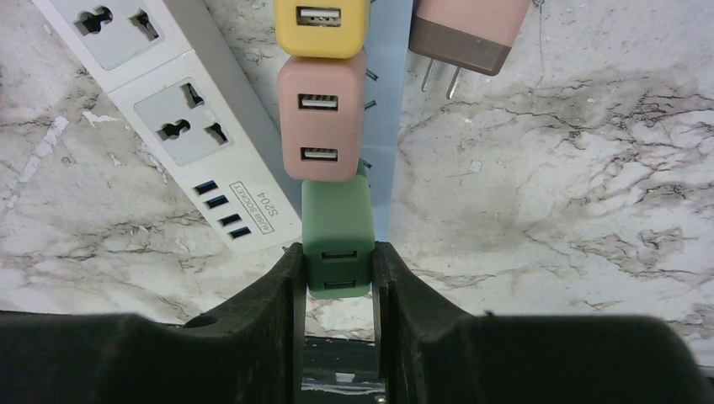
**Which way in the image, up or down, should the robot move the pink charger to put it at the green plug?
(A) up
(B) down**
B

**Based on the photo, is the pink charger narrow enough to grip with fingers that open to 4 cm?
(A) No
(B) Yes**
B

